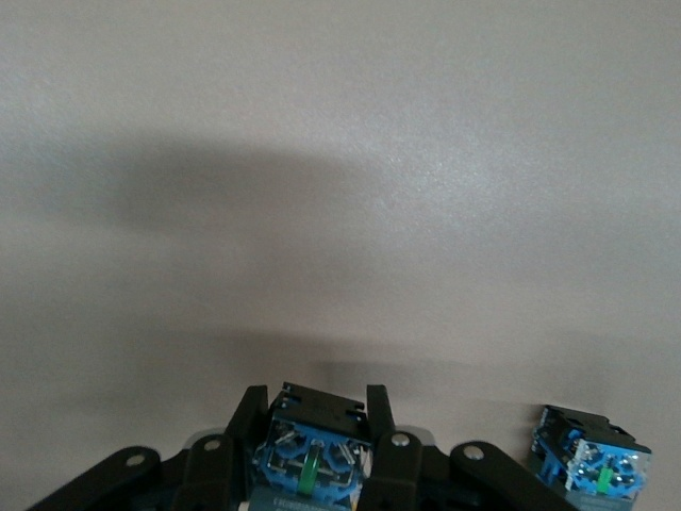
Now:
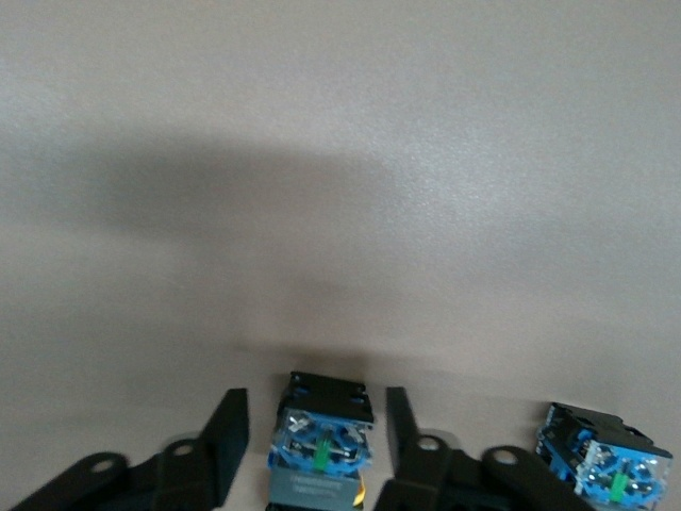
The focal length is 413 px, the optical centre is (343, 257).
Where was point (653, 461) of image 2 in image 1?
[635, 456]
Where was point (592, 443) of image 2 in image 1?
[580, 441]
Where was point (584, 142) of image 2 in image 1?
[572, 171]
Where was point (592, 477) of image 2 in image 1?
[581, 471]
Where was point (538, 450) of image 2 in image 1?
[534, 448]
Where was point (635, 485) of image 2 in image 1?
[619, 478]
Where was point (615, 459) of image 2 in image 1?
[601, 455]
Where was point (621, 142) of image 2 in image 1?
[605, 171]
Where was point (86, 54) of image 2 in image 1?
[127, 99]
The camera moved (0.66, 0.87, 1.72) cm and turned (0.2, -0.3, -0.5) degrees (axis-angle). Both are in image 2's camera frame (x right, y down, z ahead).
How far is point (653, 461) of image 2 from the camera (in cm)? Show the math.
Same point in image 1: (635, 456)
Lens distortion: small
With the camera's turn undone = (635, 456) rotated by (-0.2, 0.3, 0.5) degrees = (637, 461)
Parallax in x = 637 − 653 = -16 px
Pixels from centre = 637 − 343 = 294 px
Depth = (focal length × move right − pixels from centre × move ahead) ÷ parallax = (413 × 0.66 − 294 × 1.72) ÷ (-16) = (272.58 − 505.68) ÷ (-16) = -233.1 ÷ (-16) = 14.6 cm
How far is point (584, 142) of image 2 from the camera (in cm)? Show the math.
Same point in image 1: (572, 171)
Lens distortion: small
With the camera's turn undone = (572, 171) rotated by (-0.2, 0.3, 0.5) degrees = (575, 174)
Parallax in y = 174 − 142 = 32 px
Pixels from centre = 174 − 257 = -83 px
Depth = (focal length × move down − pixels from centre × move ahead) ÷ parallax = (413 × 0.87 − (-83) × 1.72) ÷ 32 = (359.31 − (-142.76)) ÷ 32 = 502.07 ÷ 32 = 15.7 cm
